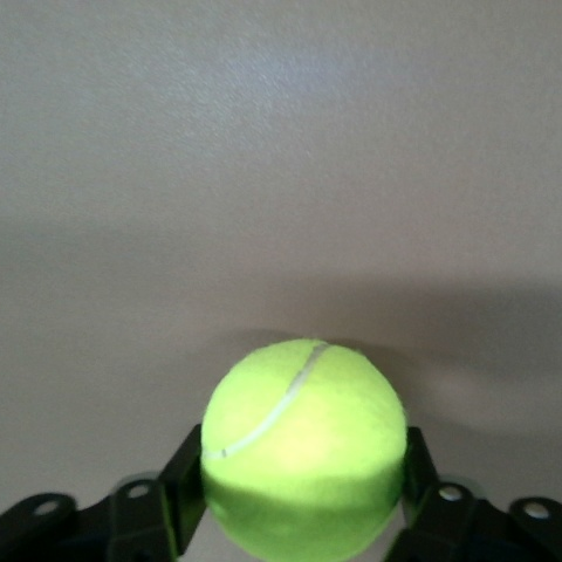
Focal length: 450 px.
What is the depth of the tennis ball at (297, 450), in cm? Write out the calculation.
True size ≈ 5.7 cm
Edge pixels: (203, 450), (404, 450)
Size in pixels = 404 − 203 = 201 px
Depth = focal length × true size ÷ size in pixels = 450 × 5.7 ÷ 201 = 12.8 cm
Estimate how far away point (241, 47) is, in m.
0.140
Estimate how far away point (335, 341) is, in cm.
16.5
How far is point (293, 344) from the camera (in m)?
0.141
